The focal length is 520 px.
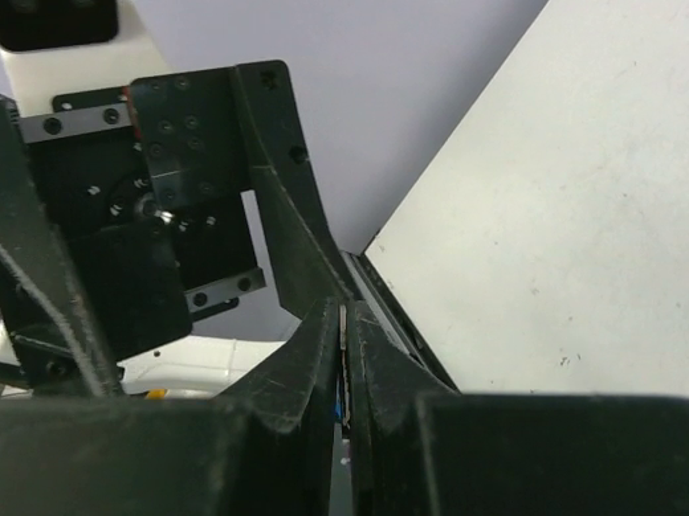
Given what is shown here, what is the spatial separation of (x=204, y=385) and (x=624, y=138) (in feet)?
1.623

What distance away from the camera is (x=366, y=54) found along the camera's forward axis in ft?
2.267

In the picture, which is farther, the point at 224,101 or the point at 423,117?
the point at 423,117

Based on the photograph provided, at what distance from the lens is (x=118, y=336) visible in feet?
0.653

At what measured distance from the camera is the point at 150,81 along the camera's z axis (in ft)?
0.634

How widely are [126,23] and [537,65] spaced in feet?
1.941

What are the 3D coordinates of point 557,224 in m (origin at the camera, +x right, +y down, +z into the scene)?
(0.228, -0.036, 0.554)

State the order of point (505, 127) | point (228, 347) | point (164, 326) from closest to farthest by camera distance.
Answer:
point (164, 326), point (228, 347), point (505, 127)

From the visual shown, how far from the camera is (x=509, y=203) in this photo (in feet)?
2.020

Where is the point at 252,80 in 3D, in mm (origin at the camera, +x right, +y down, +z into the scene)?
(-36, -69, 200)

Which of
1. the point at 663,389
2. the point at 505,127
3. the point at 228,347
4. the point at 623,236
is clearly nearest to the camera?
the point at 663,389

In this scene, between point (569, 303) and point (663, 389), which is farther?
point (569, 303)

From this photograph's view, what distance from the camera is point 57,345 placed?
0.175m

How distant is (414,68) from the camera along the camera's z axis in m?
0.723

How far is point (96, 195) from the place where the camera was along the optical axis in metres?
0.201

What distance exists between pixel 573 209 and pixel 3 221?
522 mm

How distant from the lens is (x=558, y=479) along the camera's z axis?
31 mm

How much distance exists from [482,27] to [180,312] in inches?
26.52

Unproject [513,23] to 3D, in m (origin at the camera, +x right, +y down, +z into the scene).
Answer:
(0.243, -0.338, 0.733)

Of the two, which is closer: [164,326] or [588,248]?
[164,326]

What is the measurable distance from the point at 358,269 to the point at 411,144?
0.676 ft

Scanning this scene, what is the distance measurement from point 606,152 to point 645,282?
15.4 cm

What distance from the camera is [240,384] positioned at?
0.087 meters
